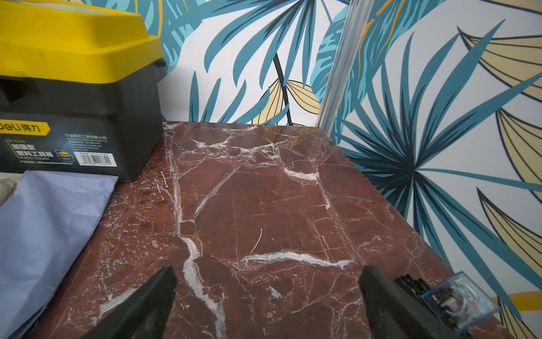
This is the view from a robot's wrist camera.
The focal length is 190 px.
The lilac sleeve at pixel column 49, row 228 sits 17.8 cm from the camera.
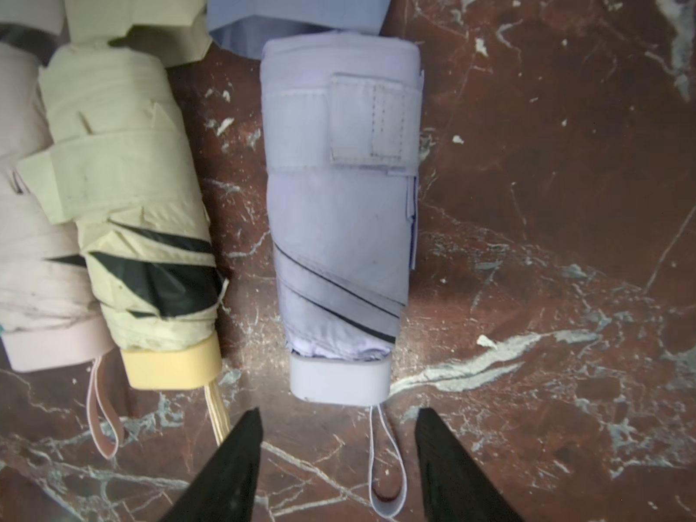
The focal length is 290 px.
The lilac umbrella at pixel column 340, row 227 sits 12.8 cm from the camera.
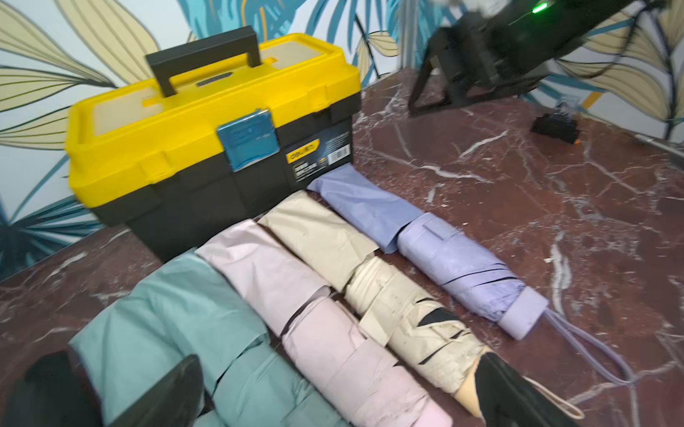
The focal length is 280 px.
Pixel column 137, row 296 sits 33.0 cm from the camera.
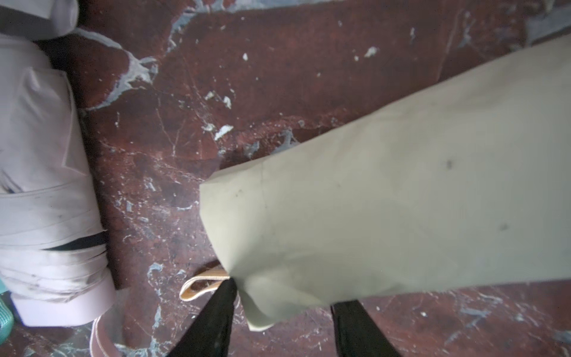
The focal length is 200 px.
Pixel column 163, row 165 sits 11.9 cm from the camera.
